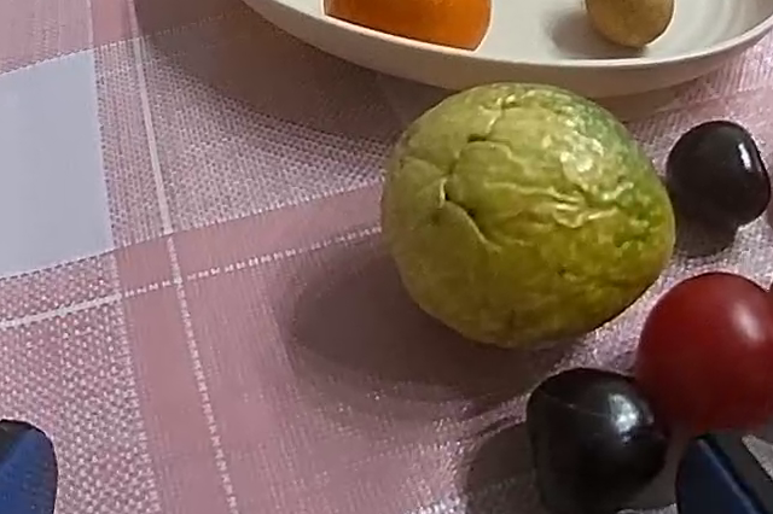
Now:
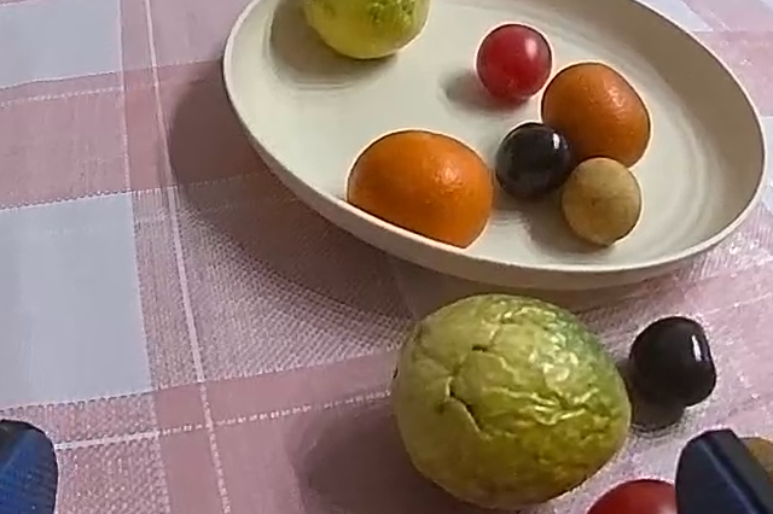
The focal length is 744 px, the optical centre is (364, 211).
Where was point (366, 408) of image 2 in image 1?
[360, 246]
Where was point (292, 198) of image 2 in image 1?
[268, 28]
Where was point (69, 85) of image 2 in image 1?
out of view
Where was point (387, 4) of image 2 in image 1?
out of view
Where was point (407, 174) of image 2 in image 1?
out of view
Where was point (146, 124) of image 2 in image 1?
out of view
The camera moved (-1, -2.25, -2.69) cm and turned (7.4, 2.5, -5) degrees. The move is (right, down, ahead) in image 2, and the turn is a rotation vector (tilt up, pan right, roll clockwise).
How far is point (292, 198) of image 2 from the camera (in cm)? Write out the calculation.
In image 1: (268, 28)
Lens distortion: small
With the camera's turn undone = (268, 28) rotated by (-7.4, -2.5, 5) degrees = (249, 118)
Parallax in y = 118 - 198 = -80 px
Pixels from centre = 118 - 211 = -93 px
Depth = (focal length * move down - pixels from centre * move ahead) / parallax = (744 * (-2.25) - (-93) * (-2.69)) / (-80) = (-1674 - 250.17) / (-80) = -1924.17 / (-80) = 24.1 cm
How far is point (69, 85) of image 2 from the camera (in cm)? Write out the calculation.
In image 1: out of view, so can't triangulate
Depth ≈ 27.6 cm
